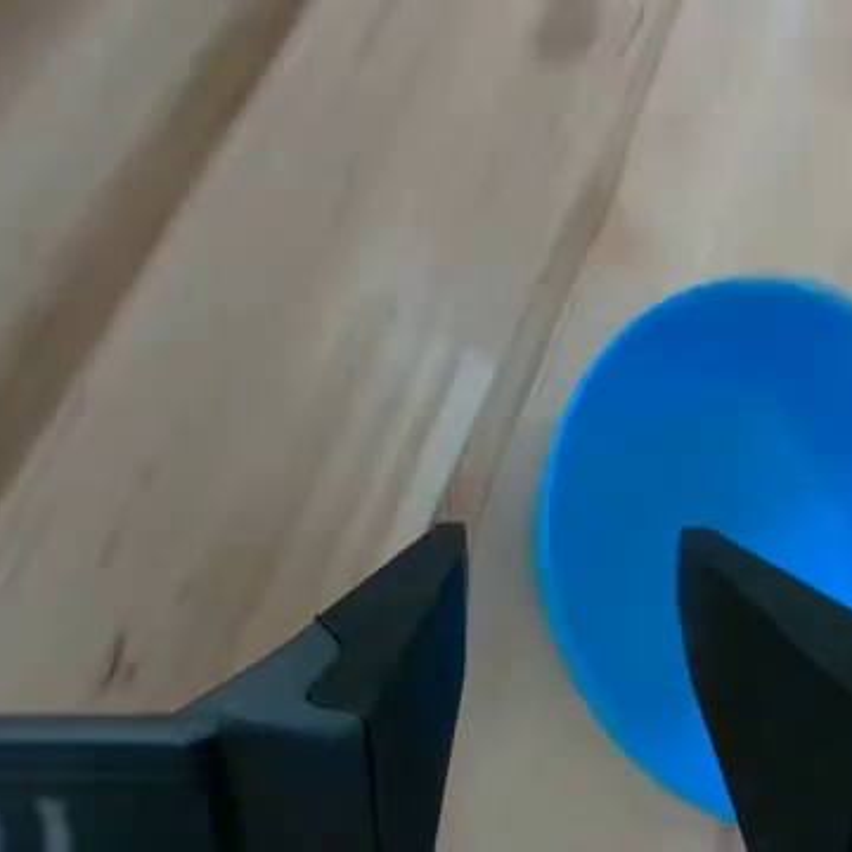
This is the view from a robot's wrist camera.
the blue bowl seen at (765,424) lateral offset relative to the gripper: 62 mm right
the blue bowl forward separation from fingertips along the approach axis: 115 mm
